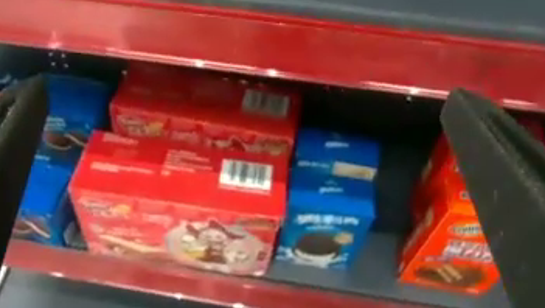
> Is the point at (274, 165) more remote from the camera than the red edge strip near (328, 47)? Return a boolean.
true
